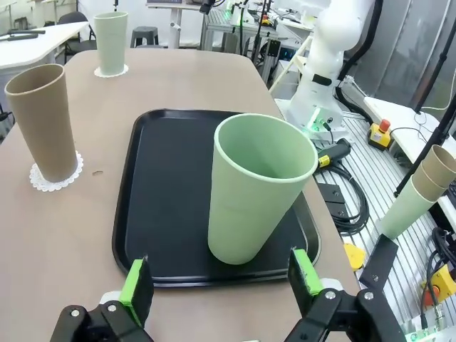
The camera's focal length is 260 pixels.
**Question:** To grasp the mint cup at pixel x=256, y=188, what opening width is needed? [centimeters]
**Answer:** 7.6 cm

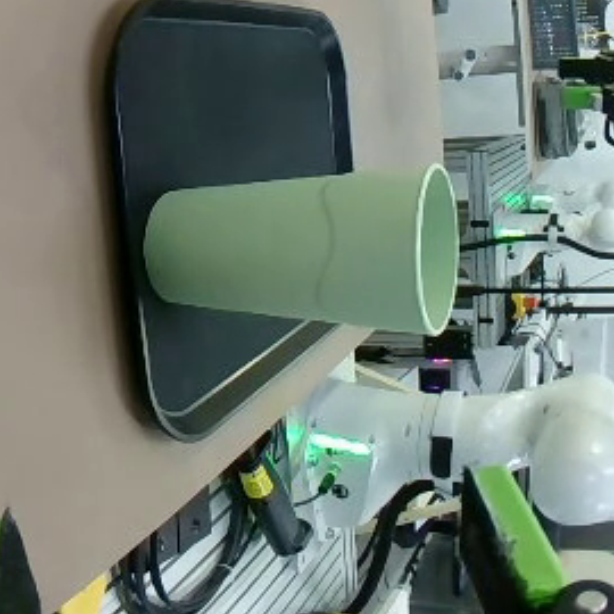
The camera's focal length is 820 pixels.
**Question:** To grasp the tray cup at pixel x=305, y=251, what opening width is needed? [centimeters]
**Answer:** 7.2 cm

